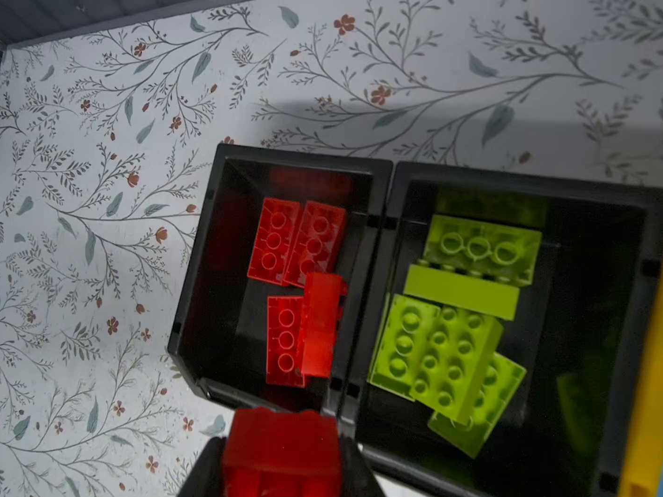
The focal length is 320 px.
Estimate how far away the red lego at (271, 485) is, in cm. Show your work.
Physical size ≈ 2.8 cm
Endpoints: (223, 485), (341, 485)
Size in pixels = 341 - 223 = 118 px
Distance = focal length × physical size / size in pixels = 320 × 2.8 / 118 = 7.6 cm
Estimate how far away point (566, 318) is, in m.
0.193
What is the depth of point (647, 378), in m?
0.136
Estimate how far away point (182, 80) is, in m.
0.338
